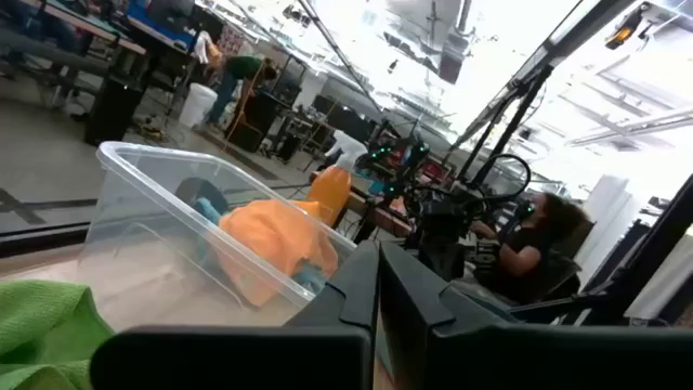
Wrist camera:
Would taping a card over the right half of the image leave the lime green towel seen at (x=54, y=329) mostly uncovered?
yes
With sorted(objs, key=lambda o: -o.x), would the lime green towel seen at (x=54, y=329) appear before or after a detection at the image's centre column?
after
